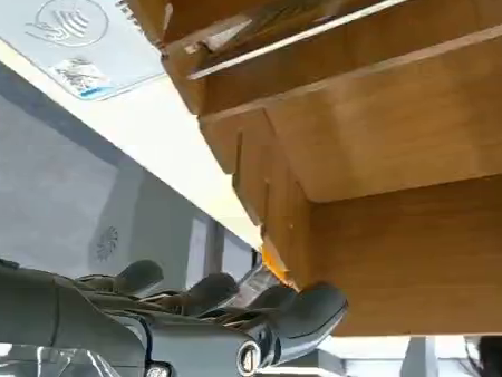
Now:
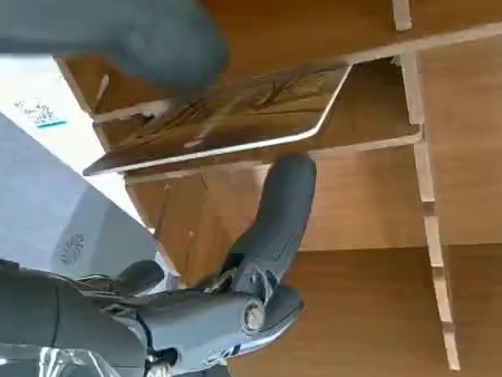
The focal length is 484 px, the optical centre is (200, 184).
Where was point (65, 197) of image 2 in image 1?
[92, 194]
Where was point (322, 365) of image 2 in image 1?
[427, 309]
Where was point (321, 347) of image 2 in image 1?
[423, 290]
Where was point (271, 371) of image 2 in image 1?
[368, 323]
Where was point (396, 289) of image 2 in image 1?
out of view
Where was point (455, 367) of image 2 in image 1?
out of view
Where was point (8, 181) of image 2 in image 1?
[35, 183]
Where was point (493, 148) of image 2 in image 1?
out of view
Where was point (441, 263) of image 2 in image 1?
out of view
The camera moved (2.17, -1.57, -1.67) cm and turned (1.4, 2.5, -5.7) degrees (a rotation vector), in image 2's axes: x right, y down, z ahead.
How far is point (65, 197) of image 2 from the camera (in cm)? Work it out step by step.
In image 1: (92, 194)
Lens distortion: small
With the camera's turn undone = (92, 194) rotated by (-1.4, -2.5, 5.7) degrees = (69, 194)
Disparity in x = 69 - 65 = 4 px, too small to triangulate
Estimated depth ≈ 216.3 cm
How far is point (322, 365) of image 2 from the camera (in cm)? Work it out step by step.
In image 1: (427, 309)
Lens distortion: small
With the camera's turn undone = (427, 309) rotated by (-1.4, -2.5, 5.7) degrees = (389, 340)
Disparity in x = 389 - 322 = 67 px
Pixels from centre = 389 - 200 = 189 px
Depth = (focal length * move right - pixels from centre * move ahead) / disparity = (484 * 2.17 - 189 * (-1.67)) / 67 = (1050.28 - (-315.63)) / 67 = 1365.91 / 67 = 20.4 cm
